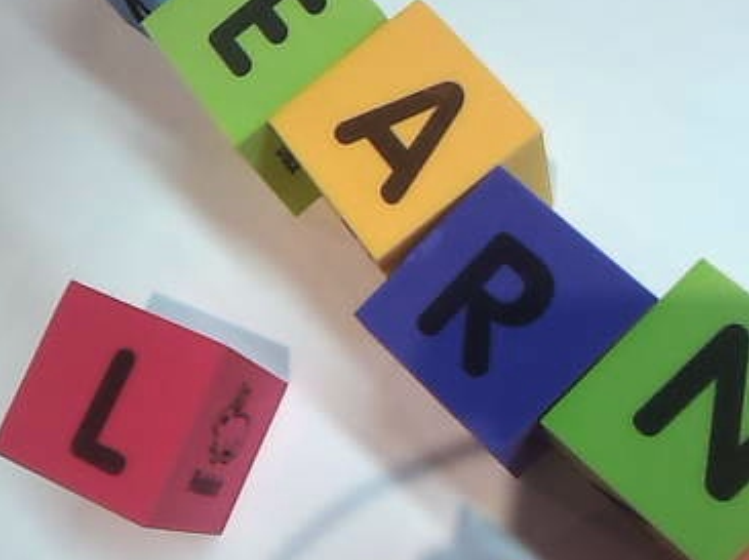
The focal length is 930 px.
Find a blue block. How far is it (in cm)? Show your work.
Pixel: (503, 304)
Edges: (436, 394), (575, 230)
Apparent size = sqrt((575 - 436)**2 + (394 - 230)**2) = 215 px
True size ~ 4.9 cm
Distance = focal length * true size / apparent size = 930 * 4.9 / 215 = 21.2 cm
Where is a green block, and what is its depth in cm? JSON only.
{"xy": [708, 493], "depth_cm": 19.7}
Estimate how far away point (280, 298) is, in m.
0.287
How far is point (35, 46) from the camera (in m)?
0.329
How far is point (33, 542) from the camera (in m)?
0.297
